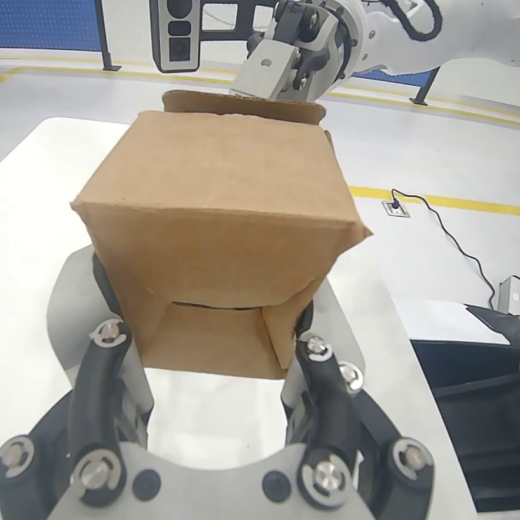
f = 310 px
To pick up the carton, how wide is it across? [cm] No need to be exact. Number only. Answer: 7
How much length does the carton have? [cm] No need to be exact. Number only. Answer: 10
